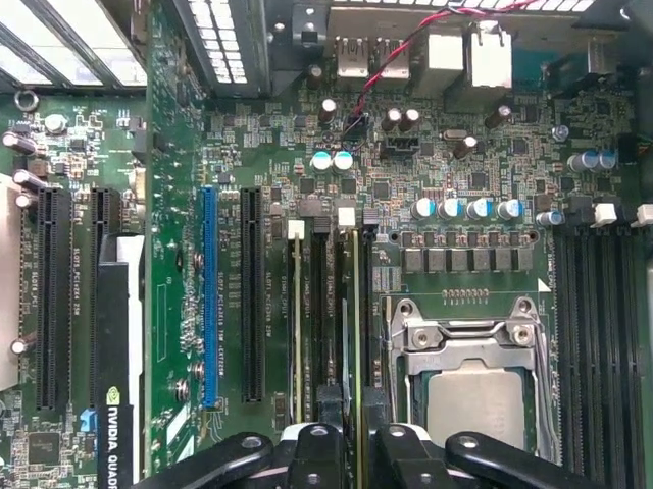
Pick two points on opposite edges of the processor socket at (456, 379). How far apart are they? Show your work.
Physical size: about 6.7 cm
Edges: (403, 381), (548, 378)
Apparent size = sqrt((548 - 403)^2 + (381 - 378)^2) = 145 px
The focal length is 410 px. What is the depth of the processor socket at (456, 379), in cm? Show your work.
Depth = focal length * physical size / apparent size = 410 * 6.7 / 145 = 18.9 cm
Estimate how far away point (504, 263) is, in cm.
18.0
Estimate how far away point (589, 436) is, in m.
0.184
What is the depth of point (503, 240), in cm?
18.7
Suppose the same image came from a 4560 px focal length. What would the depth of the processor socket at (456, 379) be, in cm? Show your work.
Depth = focal length * physical size / apparent size = 4560 * 6.7 / 145 = 210.7 cm
